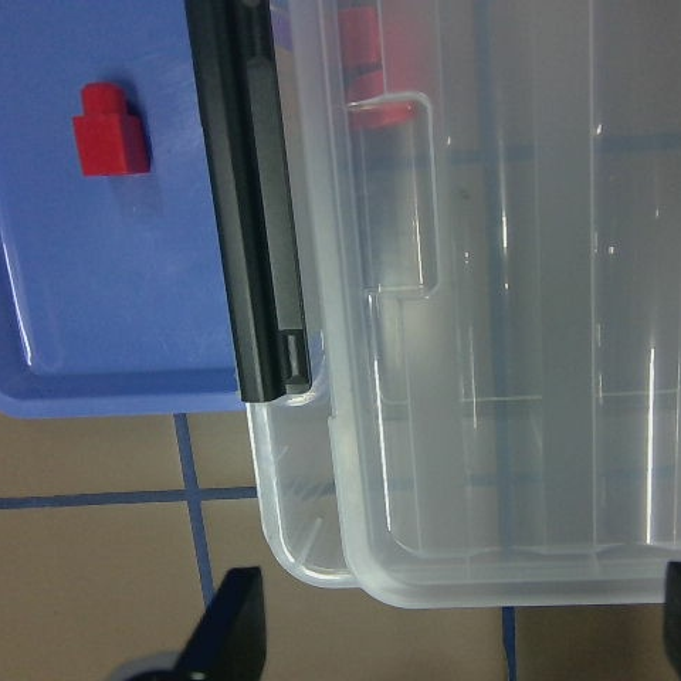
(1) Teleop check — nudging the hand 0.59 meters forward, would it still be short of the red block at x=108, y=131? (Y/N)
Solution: N
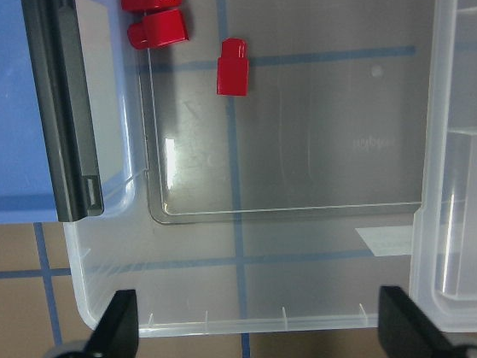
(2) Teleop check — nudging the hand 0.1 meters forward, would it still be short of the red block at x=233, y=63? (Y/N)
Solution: Y
